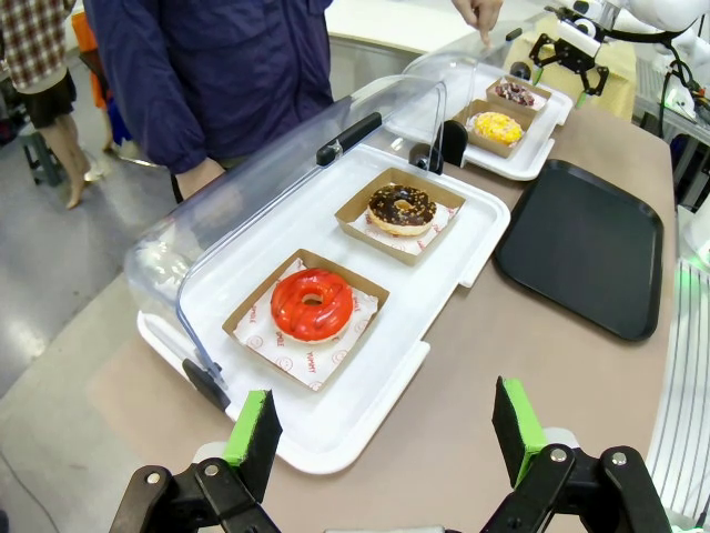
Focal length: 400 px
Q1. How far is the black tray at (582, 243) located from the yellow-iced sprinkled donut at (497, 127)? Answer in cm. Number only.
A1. 28.0

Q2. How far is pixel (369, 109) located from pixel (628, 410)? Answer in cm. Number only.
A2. 46.2

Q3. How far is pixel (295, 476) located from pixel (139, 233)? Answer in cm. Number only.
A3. 186.6

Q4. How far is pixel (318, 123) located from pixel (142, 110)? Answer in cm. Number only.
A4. 31.5

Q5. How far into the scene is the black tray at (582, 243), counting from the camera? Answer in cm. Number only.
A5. 55.2

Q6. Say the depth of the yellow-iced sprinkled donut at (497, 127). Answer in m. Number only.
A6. 0.690

